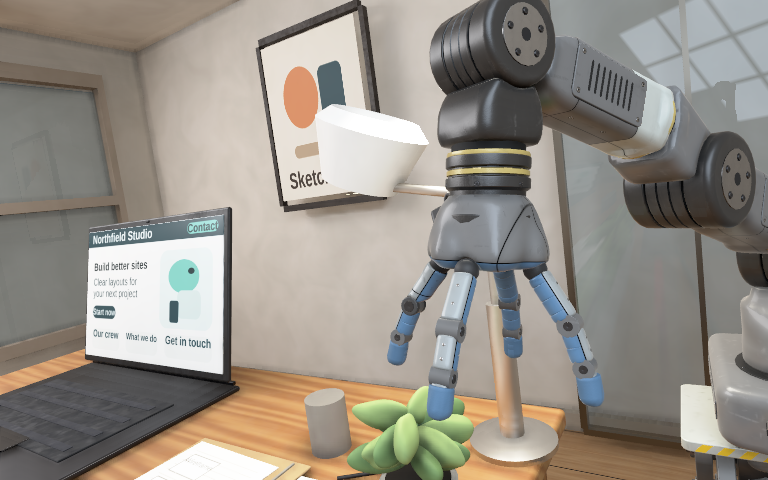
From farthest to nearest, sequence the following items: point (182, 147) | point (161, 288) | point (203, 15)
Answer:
1. point (182, 147)
2. point (203, 15)
3. point (161, 288)

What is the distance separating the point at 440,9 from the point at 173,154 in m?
2.45

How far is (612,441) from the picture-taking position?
2.20 m

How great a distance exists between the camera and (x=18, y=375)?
6.464ft

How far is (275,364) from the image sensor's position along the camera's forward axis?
11.464ft

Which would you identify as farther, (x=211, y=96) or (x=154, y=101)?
(x=154, y=101)

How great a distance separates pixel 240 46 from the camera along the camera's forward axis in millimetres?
3192

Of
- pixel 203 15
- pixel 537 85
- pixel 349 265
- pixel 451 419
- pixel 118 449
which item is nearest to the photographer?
pixel 537 85

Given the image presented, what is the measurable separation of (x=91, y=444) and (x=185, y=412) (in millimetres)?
227

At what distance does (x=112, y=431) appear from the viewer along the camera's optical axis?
1.24m

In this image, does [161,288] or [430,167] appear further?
[430,167]

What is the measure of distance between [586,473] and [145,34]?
394.8cm

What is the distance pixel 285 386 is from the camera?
1.46m

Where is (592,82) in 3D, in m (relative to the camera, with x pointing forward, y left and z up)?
(0.344, -0.154, 0.116)

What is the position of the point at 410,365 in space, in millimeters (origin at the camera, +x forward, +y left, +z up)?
(2850, -161, -765)

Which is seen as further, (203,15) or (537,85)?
(203,15)

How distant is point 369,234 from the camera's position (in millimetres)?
2863

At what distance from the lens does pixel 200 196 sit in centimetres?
365.8

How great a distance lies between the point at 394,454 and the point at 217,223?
1.08 m

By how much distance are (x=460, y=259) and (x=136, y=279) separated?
1.73 m

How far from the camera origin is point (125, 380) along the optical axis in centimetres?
166.2

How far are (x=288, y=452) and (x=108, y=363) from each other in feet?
3.94

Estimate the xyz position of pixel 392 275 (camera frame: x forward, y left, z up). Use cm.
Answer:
(281.9, -5.1, -21.4)
